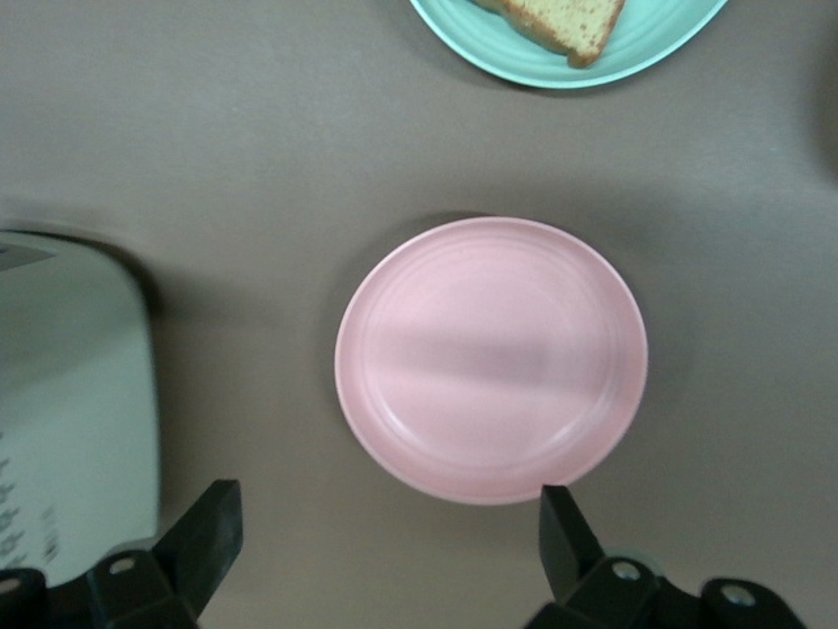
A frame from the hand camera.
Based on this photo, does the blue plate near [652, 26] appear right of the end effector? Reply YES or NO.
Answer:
YES
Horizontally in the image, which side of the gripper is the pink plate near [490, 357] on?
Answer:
right
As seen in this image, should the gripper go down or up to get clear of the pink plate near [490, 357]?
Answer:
down
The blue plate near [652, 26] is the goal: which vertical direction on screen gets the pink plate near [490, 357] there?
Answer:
up
